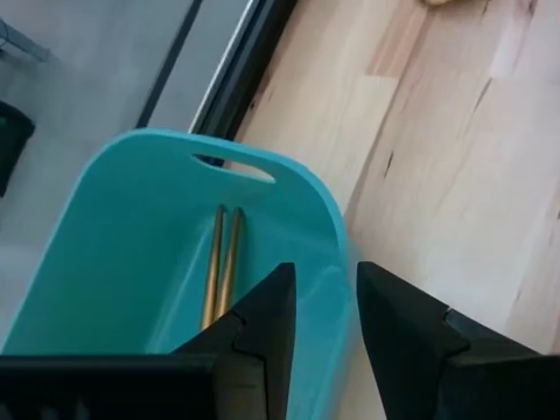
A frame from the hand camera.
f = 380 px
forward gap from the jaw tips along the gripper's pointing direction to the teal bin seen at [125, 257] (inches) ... 4
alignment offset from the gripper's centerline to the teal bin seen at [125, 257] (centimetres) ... left: 10, down: 4
